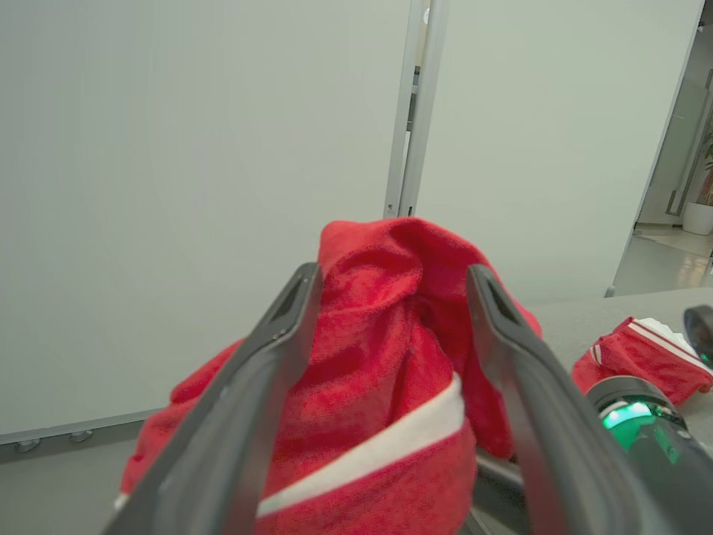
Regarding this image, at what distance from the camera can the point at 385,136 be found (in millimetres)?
737

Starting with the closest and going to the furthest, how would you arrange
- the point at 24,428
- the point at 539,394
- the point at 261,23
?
1. the point at 539,394
2. the point at 261,23
3. the point at 24,428

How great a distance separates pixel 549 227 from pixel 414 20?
0.694 m

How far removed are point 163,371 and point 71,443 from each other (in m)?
0.238

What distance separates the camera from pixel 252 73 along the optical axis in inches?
23.57

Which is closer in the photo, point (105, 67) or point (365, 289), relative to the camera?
point (365, 289)

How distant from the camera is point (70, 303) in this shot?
612 millimetres

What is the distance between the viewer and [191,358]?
28.74 inches

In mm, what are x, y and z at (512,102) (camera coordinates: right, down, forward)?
(377, -400, 833)

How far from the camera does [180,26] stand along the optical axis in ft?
1.762

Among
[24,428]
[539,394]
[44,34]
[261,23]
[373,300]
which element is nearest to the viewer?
[539,394]

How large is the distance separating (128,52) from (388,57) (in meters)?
0.431

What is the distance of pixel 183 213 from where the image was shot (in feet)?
2.079

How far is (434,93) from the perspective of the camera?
0.748 metres

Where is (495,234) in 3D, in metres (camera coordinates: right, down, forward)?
(0.377, -0.091, 0.955)

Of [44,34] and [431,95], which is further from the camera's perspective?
[431,95]

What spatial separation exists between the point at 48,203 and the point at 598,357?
815mm

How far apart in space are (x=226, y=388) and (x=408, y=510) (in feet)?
0.154

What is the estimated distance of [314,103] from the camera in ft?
2.155

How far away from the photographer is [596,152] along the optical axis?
1022mm

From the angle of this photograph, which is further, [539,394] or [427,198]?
[427,198]

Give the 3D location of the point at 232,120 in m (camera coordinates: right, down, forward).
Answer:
(-0.206, -0.247, 0.613)

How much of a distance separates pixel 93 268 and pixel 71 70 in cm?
29.6
